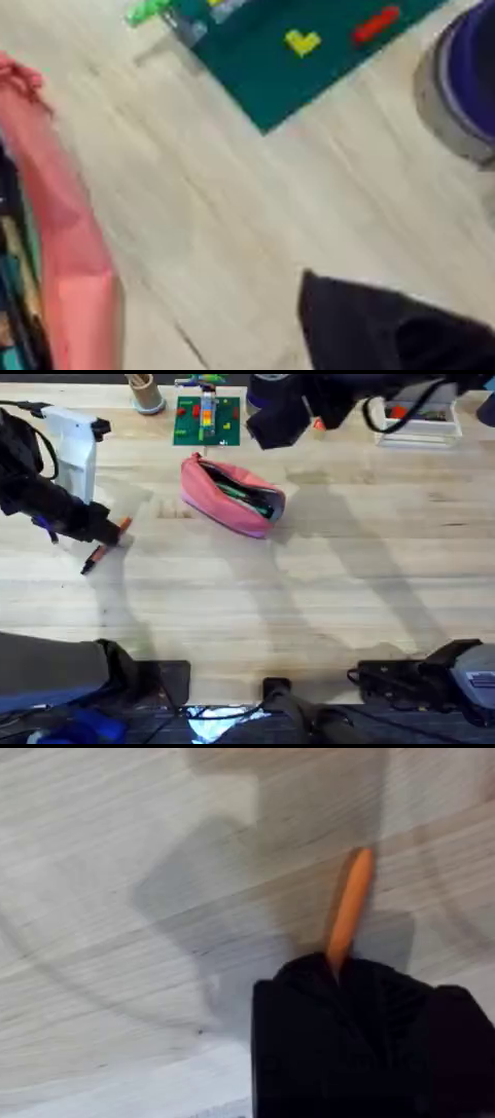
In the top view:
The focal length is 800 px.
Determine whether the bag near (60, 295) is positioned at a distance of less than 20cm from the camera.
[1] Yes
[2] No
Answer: 2
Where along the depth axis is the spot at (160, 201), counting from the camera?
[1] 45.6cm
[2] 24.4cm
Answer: 1
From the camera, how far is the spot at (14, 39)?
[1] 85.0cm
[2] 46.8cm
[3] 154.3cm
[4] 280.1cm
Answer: 2
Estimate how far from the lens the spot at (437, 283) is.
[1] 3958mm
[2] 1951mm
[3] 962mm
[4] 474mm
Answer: 4
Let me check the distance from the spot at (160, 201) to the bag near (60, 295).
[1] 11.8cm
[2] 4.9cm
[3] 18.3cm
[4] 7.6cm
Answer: 1
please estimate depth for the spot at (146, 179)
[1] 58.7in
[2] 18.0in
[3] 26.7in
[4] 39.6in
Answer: 2
